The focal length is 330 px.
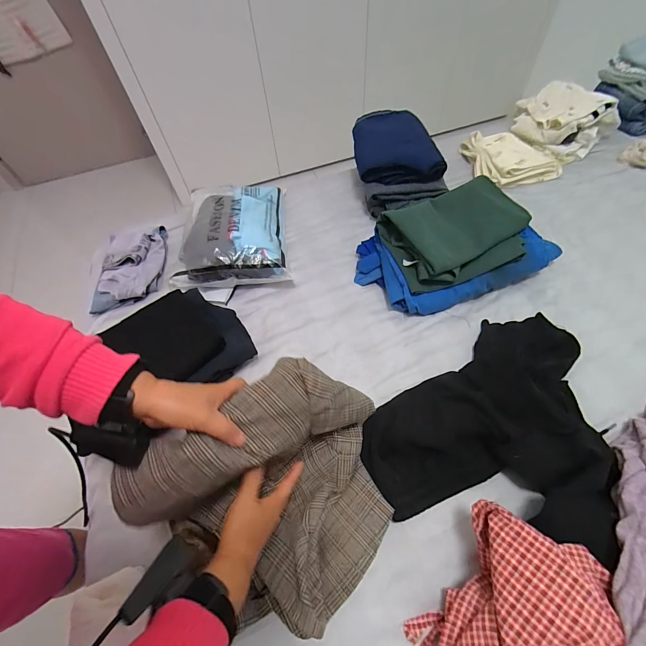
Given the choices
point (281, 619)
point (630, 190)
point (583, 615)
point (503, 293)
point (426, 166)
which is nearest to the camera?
point (583, 615)

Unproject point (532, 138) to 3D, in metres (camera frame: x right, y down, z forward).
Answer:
(0.612, -0.539, 0.958)

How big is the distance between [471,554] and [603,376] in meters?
0.388

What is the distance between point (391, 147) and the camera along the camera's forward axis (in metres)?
0.842

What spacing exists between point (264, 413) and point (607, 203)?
98.6 cm

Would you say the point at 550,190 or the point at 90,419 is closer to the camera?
the point at 90,419

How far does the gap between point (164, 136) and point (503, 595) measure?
1.879m

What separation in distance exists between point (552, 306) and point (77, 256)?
103.52 inches

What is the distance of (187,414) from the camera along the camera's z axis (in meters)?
0.342

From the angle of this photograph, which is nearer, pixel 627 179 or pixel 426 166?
pixel 426 166

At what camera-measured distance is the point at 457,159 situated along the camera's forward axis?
97.1 centimetres

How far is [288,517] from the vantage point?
0.467 meters

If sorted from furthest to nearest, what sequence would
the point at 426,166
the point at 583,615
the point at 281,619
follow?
the point at 426,166
the point at 281,619
the point at 583,615

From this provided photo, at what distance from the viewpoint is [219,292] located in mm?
700

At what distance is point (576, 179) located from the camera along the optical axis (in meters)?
0.885

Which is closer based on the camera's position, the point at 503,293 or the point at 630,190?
the point at 503,293

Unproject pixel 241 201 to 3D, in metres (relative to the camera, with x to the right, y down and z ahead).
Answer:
(-0.191, -0.284, 0.754)

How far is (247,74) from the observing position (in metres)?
1.254

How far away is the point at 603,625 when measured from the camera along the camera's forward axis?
31.0 centimetres

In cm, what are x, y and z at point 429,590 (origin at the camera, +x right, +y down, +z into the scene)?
(13.8, 34.7, 42.6)

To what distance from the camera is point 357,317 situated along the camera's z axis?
26.01 inches

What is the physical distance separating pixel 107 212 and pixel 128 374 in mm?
2244

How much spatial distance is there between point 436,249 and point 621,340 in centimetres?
37.3
